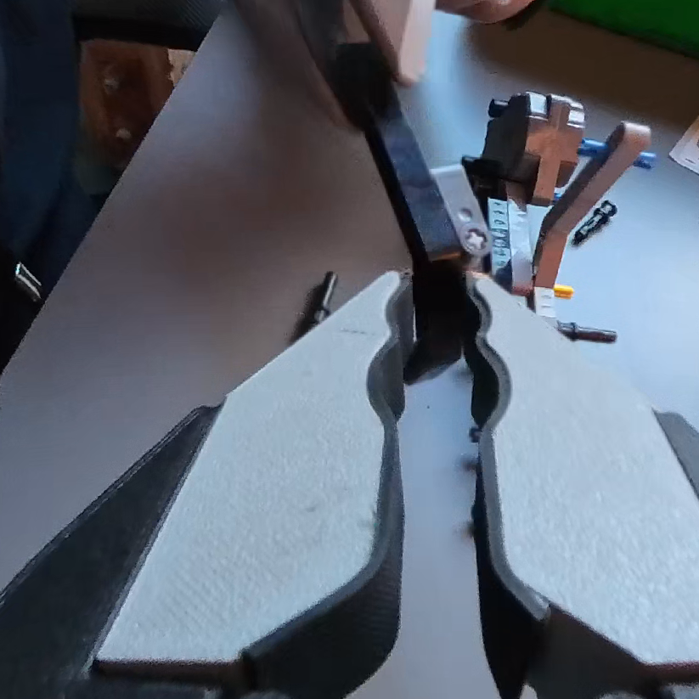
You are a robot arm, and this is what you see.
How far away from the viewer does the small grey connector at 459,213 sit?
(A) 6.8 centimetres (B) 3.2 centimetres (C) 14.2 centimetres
(C) 14.2 centimetres
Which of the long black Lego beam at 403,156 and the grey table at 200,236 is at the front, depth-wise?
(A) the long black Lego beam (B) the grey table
(A) the long black Lego beam
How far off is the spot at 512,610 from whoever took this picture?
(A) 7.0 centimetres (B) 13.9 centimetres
(A) 7.0 centimetres
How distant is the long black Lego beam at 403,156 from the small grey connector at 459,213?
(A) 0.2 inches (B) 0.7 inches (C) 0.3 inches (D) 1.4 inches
(B) 0.7 inches
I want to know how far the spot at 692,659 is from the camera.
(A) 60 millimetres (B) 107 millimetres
(A) 60 millimetres
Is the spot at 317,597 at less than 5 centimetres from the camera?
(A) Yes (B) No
(B) No
